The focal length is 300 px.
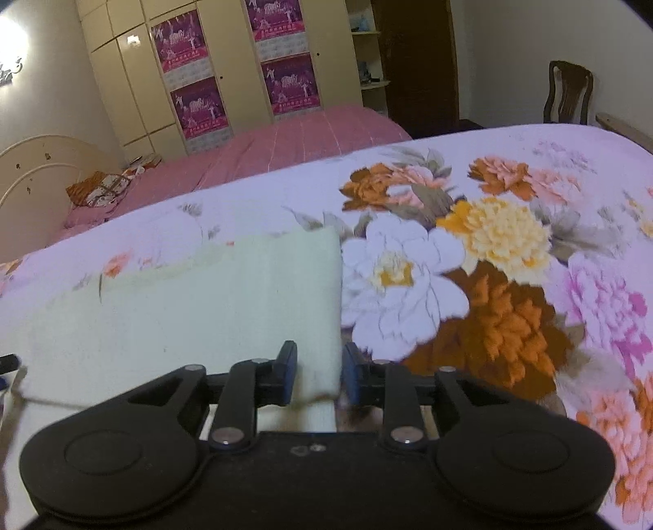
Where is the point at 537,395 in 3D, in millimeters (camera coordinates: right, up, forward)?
(129, -70, 138)

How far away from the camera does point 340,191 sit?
354 mm

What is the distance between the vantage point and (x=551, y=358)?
15.1 cm

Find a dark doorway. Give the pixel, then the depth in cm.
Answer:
(416, 61), 235.0 cm

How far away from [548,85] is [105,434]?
8.863 feet

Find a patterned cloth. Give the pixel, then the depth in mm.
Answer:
(102, 188), 1527 mm

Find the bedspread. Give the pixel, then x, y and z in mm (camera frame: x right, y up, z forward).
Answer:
(490, 265), at (138, 11, 221)

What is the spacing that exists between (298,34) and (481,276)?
8.107 ft

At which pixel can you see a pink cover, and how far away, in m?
(286,143), 1.370 m

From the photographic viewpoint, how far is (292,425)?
15.6 centimetres

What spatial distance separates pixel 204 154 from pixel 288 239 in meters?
1.776

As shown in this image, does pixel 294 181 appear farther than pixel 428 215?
Yes

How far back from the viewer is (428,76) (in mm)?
2453

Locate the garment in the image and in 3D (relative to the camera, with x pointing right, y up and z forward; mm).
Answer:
(184, 310), at (-118, -27, 243)

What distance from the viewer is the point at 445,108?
2691 mm

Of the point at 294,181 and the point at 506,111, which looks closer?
the point at 294,181

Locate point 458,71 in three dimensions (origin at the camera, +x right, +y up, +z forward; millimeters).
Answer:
(1446, 2186, 2414)

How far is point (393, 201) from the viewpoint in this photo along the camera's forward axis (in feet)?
1.031

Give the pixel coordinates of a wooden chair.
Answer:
(567, 94)

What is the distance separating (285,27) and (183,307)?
8.075ft

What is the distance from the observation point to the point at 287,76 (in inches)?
79.13

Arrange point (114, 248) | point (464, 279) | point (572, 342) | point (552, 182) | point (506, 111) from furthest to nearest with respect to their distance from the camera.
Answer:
point (506, 111), point (114, 248), point (552, 182), point (464, 279), point (572, 342)

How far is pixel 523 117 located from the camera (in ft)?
6.247
